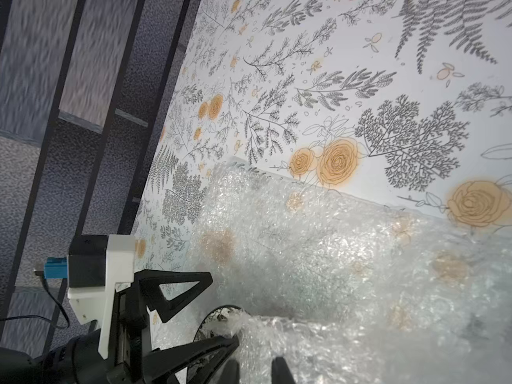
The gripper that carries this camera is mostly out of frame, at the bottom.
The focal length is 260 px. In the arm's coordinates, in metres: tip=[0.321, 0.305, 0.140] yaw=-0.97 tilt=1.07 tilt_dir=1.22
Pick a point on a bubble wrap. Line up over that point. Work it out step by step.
Bubble wrap: pixel (440, 331)
Where the gripper would land: (253, 373)
Error right in the image: about 0.032 m
Error up in the image: about 0.012 m
Image right, in the arm's axes = (cos(yaw), sin(yaw)) = (cos(-0.97), sin(-0.97)) = (0.565, -0.825)
Image up, in the arm's axes = (-sin(yaw), cos(yaw)) = (0.825, 0.565)
Move = error right * image right + error up * image up = 0.032 * (0.565, -0.825) + 0.012 * (0.825, 0.565) = (0.028, -0.020) m
Target = tip + move = (0.321, 0.305) + (0.028, -0.020) = (0.349, 0.285) m
Distance to move = sqrt(0.028^2 + (-0.020)^2) = 0.034 m
Lined up already (within 0.02 m)? 0.034 >= 0.02, so no
